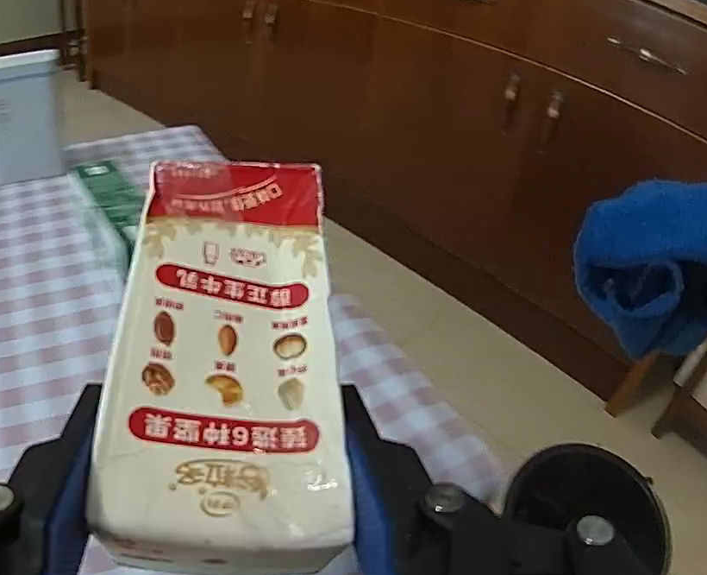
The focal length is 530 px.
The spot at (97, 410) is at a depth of 9.2 centimeters.
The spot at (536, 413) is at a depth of 96.2 centimeters.
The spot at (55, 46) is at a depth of 219.4 centimeters.
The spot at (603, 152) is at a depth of 84.9 centimeters.
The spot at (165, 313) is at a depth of 11.0 centimeters.
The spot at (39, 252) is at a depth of 36.1 centimeters.
